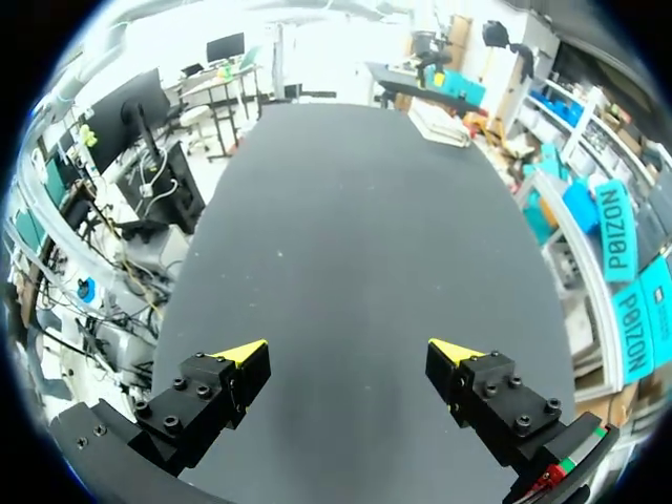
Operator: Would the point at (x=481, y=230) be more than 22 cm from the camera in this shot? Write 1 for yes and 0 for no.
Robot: 1
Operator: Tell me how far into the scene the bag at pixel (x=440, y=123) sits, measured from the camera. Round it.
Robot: 51 cm
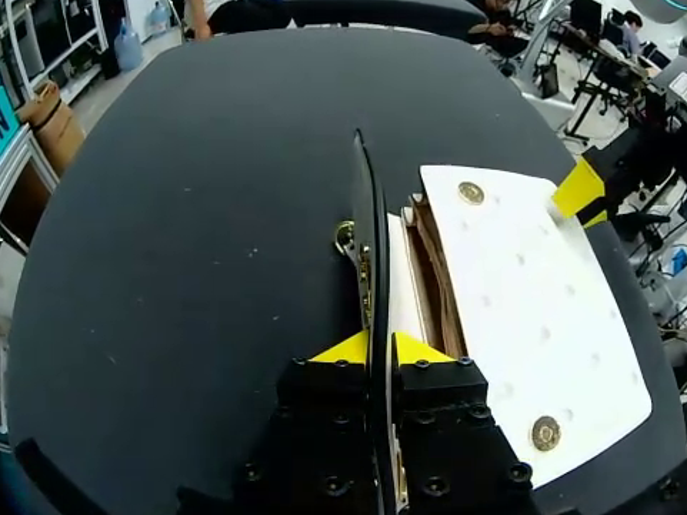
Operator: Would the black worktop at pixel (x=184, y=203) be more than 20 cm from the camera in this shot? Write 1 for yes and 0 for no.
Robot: 1
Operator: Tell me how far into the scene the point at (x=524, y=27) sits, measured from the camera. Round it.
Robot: 294 cm
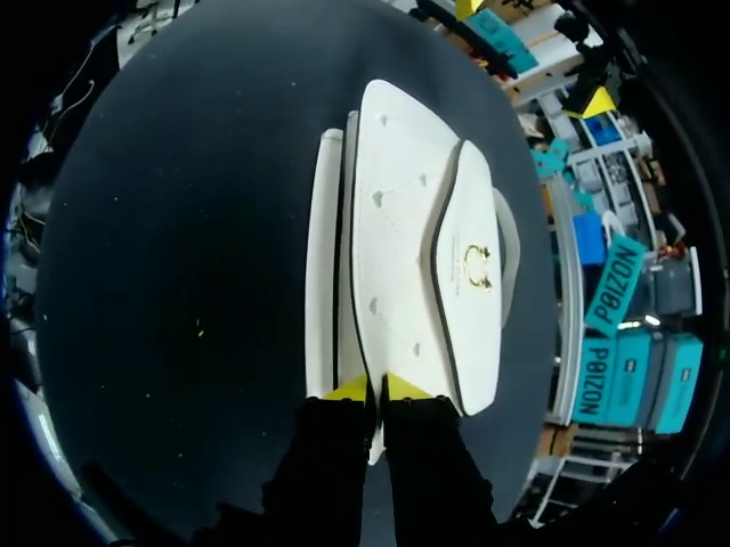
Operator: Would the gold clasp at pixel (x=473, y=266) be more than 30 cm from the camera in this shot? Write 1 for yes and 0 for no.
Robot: 0
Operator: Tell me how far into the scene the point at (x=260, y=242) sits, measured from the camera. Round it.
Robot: 12 cm
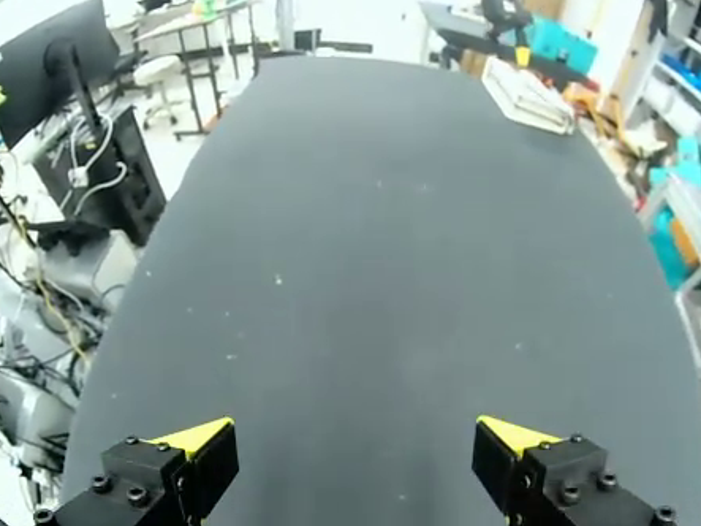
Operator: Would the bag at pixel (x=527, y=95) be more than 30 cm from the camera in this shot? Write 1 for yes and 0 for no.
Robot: 1
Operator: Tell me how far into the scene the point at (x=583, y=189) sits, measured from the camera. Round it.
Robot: 43 cm
